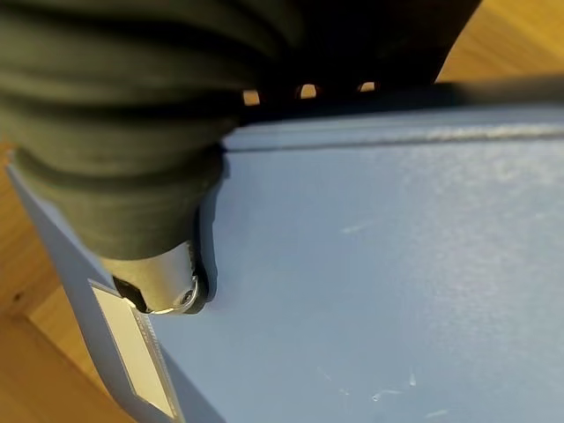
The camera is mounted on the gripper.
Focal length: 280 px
the depth at the spot at [468, 321]?
Options: 2.6 inches | 1.3 inches | 1.8 inches | 0.9 inches
Answer: 2.6 inches
Estimate how far from the lens the spot at [294, 227] is.
Options: 0.7 inches | 1.1 inches | 1.9 inches | 3.0 inches
Answer: 3.0 inches
Are the camera and the spot at [470, 359] separated by more than 6.7 inches?
Options: Yes | No
Answer: No
